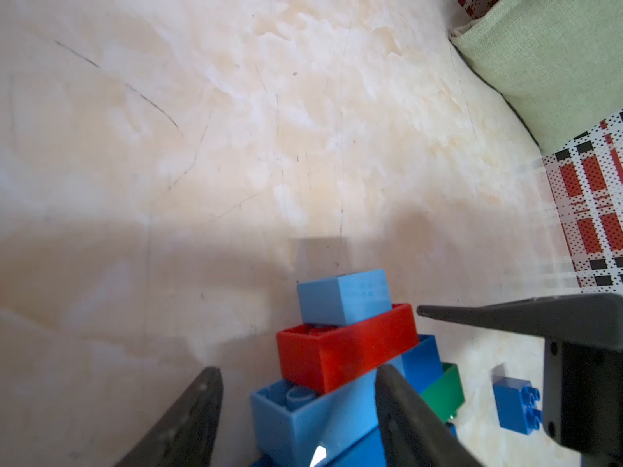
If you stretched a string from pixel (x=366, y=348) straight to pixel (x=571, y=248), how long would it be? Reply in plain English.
Around 0.710m, point to point.
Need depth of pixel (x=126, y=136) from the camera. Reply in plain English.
0.100m or so.
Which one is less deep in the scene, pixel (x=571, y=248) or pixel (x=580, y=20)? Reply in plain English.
Pixel (x=580, y=20), by the look of it.
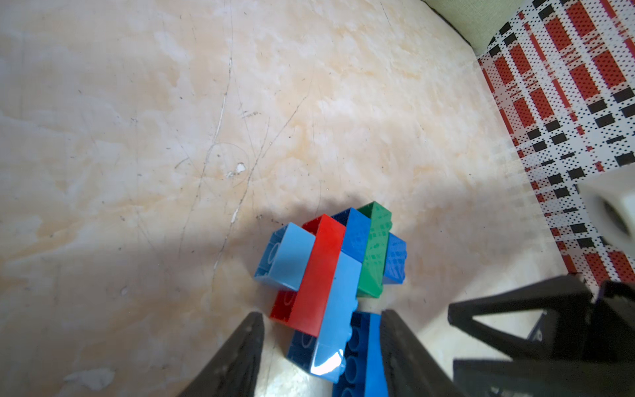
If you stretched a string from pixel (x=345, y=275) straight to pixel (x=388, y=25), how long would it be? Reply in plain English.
Around 0.364m, point to point.
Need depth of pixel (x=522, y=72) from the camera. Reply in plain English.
0.538m or so.
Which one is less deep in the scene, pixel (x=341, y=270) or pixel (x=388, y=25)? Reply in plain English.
Pixel (x=341, y=270), by the look of it.
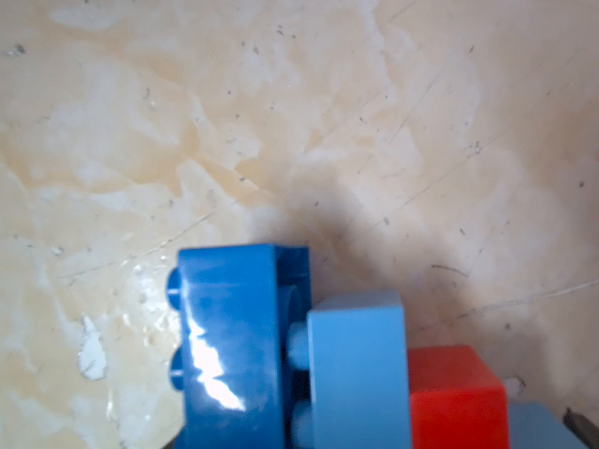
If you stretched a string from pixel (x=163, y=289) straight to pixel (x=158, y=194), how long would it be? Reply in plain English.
Around 0.025m, point to point.
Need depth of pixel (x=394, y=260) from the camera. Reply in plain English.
0.098m or so.
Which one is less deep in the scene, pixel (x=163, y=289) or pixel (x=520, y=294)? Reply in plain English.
Pixel (x=520, y=294), by the look of it.
